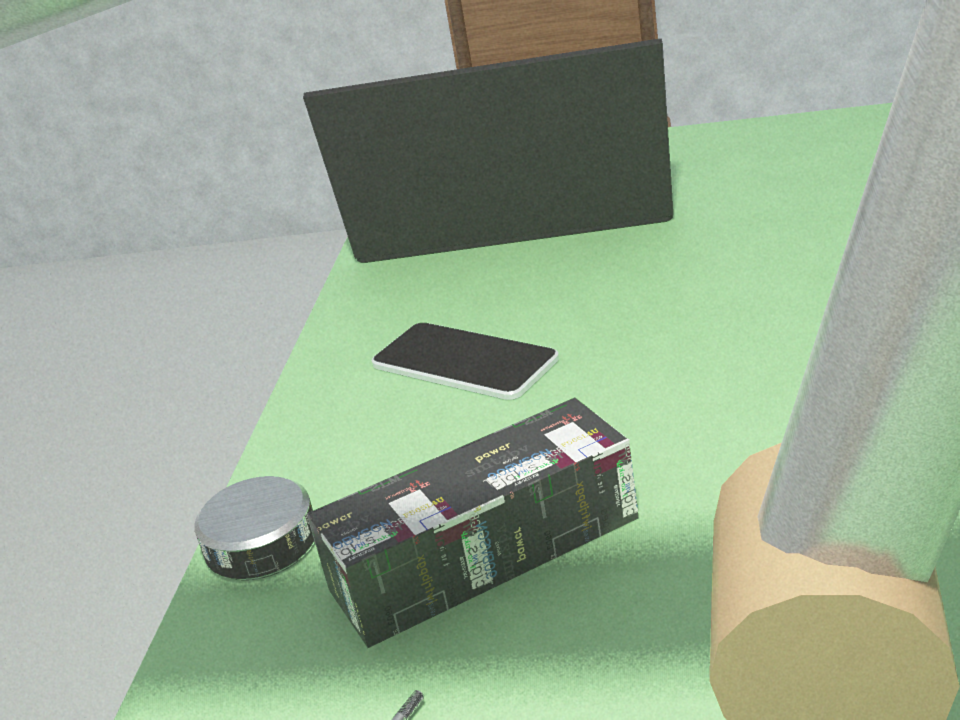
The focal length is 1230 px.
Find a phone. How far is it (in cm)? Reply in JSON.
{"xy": [466, 360], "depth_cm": 107.7}
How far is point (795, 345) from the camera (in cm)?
102.6
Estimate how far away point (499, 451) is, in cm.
84.2
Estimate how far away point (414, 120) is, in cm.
117.1
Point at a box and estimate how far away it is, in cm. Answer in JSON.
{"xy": [473, 518], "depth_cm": 79.4}
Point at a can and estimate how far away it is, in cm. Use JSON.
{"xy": [255, 528], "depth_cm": 86.9}
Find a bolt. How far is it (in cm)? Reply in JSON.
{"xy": [409, 706], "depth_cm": 73.3}
